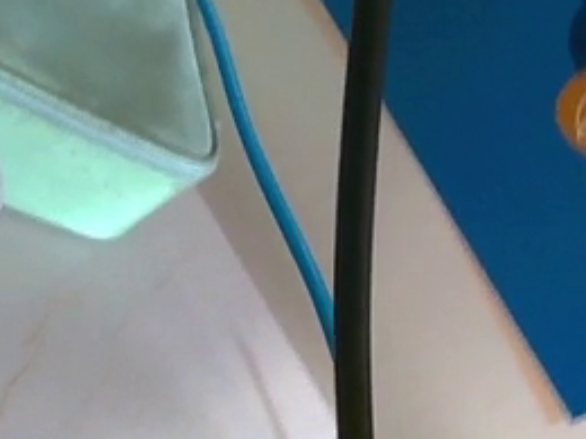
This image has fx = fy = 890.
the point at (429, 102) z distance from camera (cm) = 64.1
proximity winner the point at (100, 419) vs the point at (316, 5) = point at (100, 419)
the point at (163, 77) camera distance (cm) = 51.3
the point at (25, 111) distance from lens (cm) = 42.4
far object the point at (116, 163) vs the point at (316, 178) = point at (316, 178)
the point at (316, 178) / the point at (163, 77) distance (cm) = 20.7
